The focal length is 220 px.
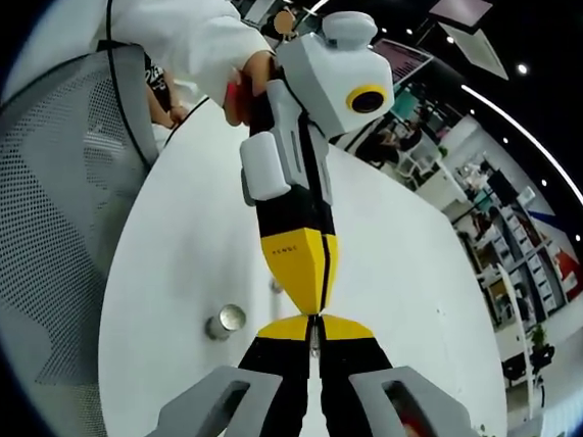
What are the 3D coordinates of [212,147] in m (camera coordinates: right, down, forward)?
(-0.131, -0.117, 0.331)

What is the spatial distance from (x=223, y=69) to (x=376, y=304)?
1.173 feet

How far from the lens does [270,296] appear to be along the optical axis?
0.231m

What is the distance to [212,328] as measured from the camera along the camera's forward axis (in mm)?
166

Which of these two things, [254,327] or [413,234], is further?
[413,234]

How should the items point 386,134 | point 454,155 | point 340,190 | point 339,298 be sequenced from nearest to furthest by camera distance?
1. point 339,298
2. point 340,190
3. point 386,134
4. point 454,155

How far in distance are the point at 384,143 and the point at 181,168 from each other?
2.334 m

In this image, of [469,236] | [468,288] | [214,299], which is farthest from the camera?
[469,236]

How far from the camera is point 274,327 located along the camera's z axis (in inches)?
3.72

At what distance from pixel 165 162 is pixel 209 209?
0.101 m

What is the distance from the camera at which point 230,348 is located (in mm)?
174

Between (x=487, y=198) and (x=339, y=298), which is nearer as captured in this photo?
(x=339, y=298)

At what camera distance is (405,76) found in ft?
1.539

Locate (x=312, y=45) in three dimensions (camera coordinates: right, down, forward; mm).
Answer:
(11, -102, 98)

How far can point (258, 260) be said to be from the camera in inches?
9.97

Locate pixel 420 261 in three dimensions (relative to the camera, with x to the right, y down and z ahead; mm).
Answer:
(317, 108, 464)

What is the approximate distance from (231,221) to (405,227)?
468 millimetres

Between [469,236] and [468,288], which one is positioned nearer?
[468,288]

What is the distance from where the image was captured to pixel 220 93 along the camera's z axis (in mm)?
159

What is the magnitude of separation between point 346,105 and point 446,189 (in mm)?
3519

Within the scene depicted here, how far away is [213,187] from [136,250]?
0.454 feet

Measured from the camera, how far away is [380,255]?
0.389 metres

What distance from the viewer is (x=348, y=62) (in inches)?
3.84
